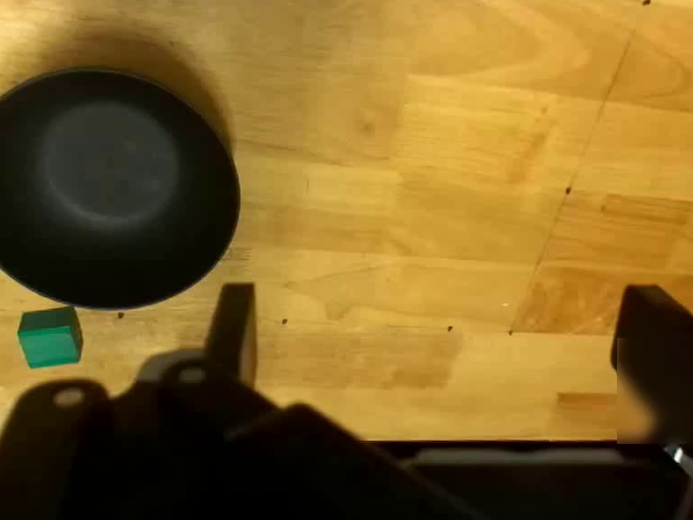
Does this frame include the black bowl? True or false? true
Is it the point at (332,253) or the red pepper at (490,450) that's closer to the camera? can't see any red pepper
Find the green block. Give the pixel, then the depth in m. (49,338), 0.514 m
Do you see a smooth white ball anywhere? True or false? false
